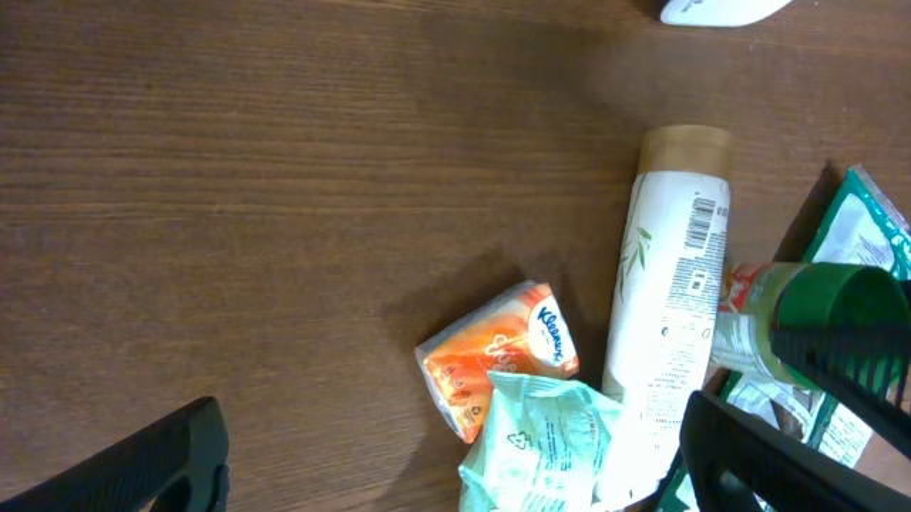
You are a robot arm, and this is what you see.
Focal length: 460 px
- If you rotated the image a half turn, which side of the green-lidded jar would the packet at pixel (x=510, y=339) be on, right or left?
- right
- Horizontally in the camera view, the space between the green-lidded jar and the packet at pixel (x=510, y=339) lies on which side of the green-lidded jar, right or left?
- left
